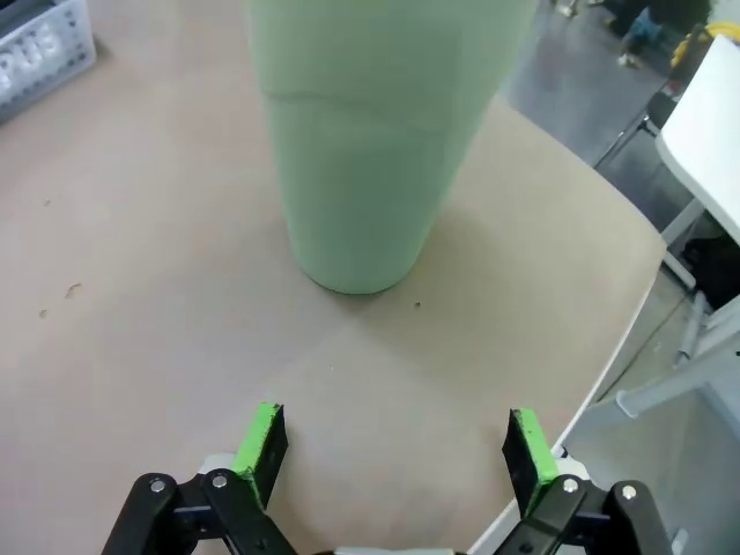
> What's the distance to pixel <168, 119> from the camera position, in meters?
Looks like 0.248 meters.
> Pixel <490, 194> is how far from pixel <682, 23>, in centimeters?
Close to 338.2 centimeters.
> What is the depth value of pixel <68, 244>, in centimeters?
That's 19.5 centimeters.
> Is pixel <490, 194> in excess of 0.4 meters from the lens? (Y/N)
N
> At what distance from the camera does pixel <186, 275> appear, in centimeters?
It's 19.5 centimeters away.
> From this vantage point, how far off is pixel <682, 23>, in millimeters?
Close to 1972 millimeters.
